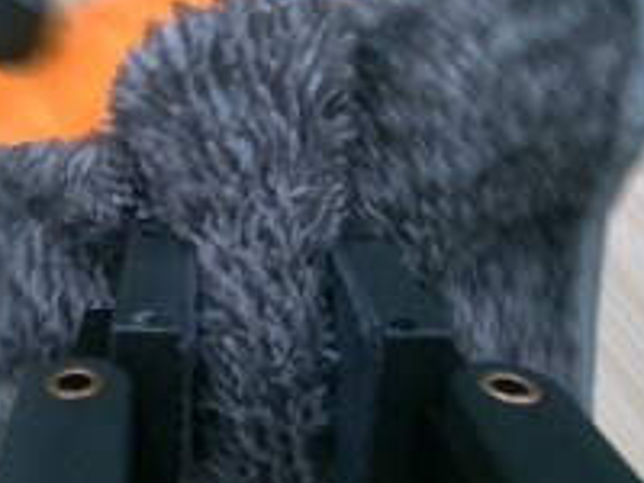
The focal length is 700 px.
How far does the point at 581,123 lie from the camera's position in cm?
10.2

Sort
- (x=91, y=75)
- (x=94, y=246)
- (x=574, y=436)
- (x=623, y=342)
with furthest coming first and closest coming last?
1. (x=623, y=342)
2. (x=91, y=75)
3. (x=94, y=246)
4. (x=574, y=436)

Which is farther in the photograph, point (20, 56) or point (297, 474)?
point (20, 56)

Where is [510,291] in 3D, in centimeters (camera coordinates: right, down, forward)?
(2.7, 0.7, 11.2)

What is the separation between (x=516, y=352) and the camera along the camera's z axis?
0.114 metres

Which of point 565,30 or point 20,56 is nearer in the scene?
point 565,30

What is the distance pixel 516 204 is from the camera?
10.4 centimetres

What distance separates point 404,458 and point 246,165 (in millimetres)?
38

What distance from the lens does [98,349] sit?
0.081 meters

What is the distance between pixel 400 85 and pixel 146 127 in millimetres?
34

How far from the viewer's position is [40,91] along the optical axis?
12.5cm

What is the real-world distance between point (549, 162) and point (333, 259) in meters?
0.034

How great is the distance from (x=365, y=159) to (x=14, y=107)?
0.071 meters

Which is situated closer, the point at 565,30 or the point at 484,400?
the point at 484,400

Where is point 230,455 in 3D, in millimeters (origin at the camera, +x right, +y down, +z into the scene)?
(-12, 27, 87)

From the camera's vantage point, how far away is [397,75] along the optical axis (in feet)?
0.309

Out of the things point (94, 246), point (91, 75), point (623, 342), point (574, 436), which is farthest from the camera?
point (623, 342)

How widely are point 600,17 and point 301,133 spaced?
0.042m

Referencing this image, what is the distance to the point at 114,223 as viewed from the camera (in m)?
0.090

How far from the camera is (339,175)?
3.66 inches

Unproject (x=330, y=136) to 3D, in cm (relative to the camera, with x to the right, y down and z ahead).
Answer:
(0.1, -1.3, 9.0)

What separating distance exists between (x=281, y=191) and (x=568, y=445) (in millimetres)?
42

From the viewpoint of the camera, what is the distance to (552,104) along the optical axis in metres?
0.100
